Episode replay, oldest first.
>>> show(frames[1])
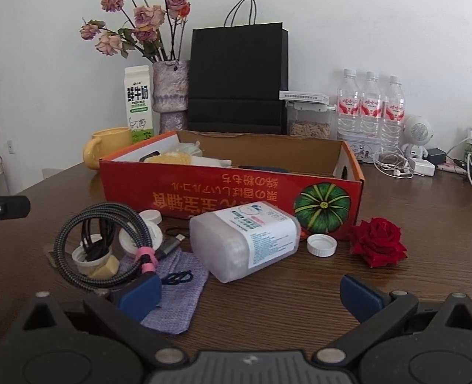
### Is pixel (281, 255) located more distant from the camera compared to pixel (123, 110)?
nope

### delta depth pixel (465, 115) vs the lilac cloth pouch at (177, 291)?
0.354 m

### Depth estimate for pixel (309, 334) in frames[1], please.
0.171 m

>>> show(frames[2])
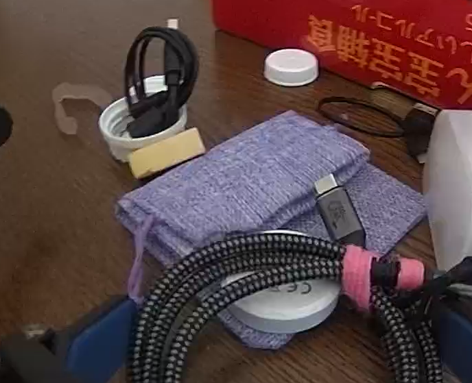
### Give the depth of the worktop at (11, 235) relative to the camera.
0.206 m

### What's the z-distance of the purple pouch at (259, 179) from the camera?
0.197 m

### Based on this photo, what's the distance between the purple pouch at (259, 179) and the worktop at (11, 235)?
0.110 m

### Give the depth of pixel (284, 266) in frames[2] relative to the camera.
0.146 m

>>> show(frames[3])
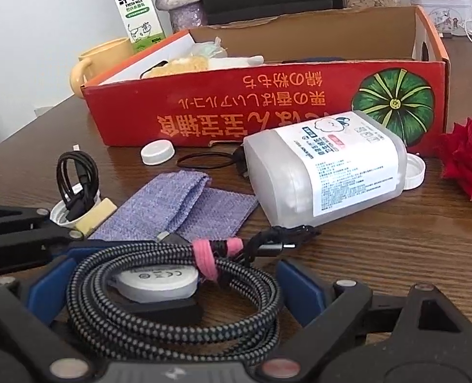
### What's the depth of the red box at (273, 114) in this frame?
0.267 m

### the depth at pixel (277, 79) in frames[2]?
0.283 m

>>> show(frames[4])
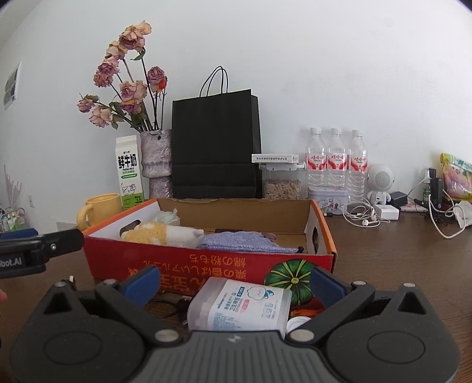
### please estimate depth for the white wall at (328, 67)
0.602 m

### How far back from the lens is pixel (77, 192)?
0.982 m

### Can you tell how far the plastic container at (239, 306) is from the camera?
0.175 m

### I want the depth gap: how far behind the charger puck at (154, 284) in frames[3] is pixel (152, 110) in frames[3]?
0.167 m

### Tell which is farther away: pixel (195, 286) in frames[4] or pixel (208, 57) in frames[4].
pixel (208, 57) in frames[4]

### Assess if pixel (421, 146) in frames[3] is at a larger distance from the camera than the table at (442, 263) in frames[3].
yep

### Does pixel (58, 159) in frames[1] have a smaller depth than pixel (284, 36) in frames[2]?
nope

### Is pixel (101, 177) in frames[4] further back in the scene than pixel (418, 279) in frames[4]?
yep

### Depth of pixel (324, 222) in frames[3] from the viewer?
0.200 m

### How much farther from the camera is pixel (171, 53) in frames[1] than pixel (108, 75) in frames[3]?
0.312 m

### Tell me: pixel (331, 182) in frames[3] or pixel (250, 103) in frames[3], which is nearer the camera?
pixel (331, 182) in frames[3]

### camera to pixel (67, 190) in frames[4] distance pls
1.005 m

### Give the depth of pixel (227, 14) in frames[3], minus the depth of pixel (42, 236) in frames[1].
0.351 m

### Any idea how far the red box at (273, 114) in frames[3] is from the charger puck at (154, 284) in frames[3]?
0.169 m

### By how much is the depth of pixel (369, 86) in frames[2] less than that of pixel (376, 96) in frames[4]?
0.303 m

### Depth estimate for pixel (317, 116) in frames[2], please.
0.258 m

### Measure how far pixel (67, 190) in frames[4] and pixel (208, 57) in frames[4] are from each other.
0.974 m

